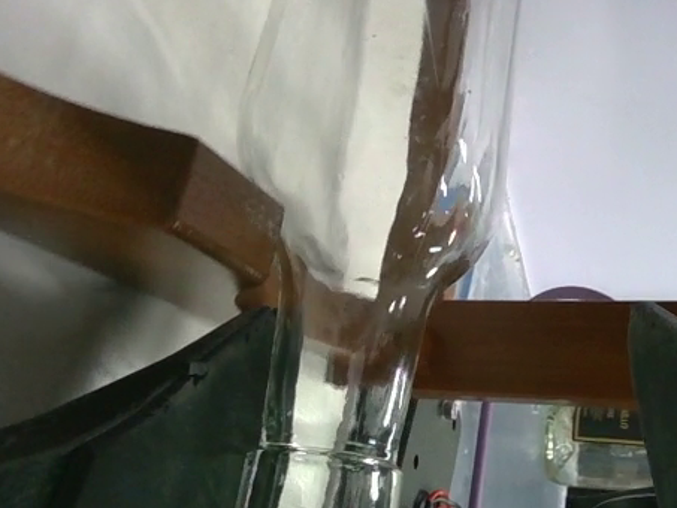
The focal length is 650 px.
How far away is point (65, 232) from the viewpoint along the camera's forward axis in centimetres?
11.1

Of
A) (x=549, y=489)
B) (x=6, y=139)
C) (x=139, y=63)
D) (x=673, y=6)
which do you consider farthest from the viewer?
(x=549, y=489)

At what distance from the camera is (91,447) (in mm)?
81

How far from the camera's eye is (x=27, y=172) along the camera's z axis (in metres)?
0.096

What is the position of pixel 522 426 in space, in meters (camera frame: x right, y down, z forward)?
(0.153, 0.144, 0.523)

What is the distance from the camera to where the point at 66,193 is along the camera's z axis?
0.318 ft

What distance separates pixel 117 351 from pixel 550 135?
37.8cm

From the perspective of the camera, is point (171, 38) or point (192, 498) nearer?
point (192, 498)

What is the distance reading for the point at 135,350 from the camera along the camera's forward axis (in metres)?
0.146

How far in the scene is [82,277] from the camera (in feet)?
0.440

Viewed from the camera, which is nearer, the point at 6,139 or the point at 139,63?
the point at 6,139

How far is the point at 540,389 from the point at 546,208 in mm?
346

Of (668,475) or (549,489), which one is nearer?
(668,475)

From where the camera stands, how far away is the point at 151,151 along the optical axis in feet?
0.330

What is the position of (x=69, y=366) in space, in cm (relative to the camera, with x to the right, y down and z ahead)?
(-4.9, 2.1, 13.2)

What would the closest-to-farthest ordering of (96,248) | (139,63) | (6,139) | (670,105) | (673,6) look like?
(6,139) → (96,248) → (139,63) → (673,6) → (670,105)

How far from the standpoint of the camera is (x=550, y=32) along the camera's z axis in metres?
0.385

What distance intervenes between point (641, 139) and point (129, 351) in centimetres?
39.5

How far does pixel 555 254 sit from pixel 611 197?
0.084 metres

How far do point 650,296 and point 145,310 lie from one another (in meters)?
0.517

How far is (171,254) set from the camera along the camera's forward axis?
11.2cm

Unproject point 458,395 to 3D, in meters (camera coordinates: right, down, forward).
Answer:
(0.037, 0.043, 0.194)

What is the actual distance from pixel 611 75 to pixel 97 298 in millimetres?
366
